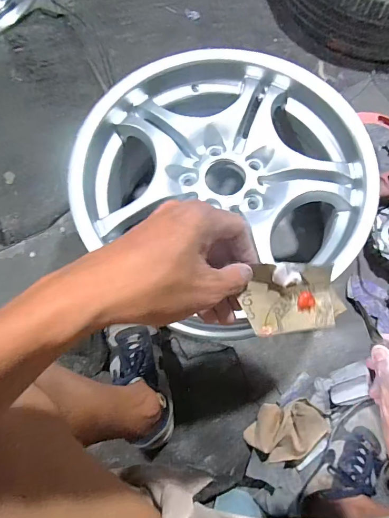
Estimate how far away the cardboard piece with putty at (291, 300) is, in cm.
29.4
